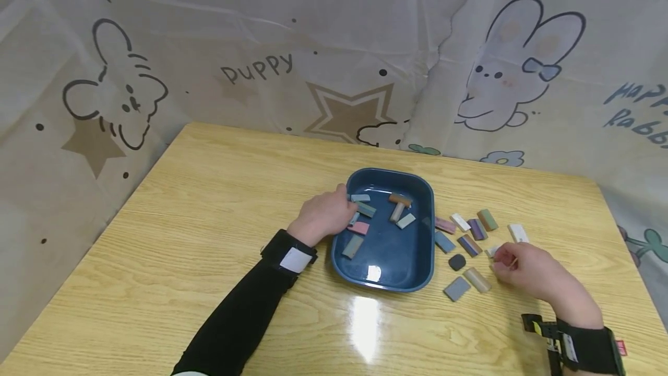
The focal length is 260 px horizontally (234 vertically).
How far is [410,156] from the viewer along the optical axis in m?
0.630

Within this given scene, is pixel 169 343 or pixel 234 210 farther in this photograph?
pixel 234 210

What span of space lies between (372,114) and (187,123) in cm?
46.1

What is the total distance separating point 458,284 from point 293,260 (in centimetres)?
29.9

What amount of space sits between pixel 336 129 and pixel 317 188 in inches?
6.28

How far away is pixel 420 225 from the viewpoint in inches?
20.12

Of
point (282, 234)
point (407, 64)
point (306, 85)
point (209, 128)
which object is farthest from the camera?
point (209, 128)

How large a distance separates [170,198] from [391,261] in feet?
1.503

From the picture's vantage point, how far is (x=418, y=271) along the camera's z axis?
0.441 meters

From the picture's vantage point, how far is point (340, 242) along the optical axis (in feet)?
1.575

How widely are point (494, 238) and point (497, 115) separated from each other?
0.267 m

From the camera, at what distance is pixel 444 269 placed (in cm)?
47.4

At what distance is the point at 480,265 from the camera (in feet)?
1.579

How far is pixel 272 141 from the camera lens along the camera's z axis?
0.643 meters

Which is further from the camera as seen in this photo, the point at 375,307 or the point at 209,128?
the point at 209,128

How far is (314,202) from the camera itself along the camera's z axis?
444 millimetres

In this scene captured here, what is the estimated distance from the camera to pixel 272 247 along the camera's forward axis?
375 mm

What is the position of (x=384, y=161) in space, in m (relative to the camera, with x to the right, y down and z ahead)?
(0.104, -0.069, 0.611)

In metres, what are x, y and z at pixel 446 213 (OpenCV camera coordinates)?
(0.221, 0.058, 0.538)

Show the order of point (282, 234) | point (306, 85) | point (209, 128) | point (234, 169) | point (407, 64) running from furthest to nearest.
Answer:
point (209, 128)
point (234, 169)
point (306, 85)
point (407, 64)
point (282, 234)

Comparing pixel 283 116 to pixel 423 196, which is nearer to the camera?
pixel 423 196

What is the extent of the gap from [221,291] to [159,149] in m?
0.394

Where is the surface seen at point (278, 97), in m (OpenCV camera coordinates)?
(-0.128, -0.208, 0.538)
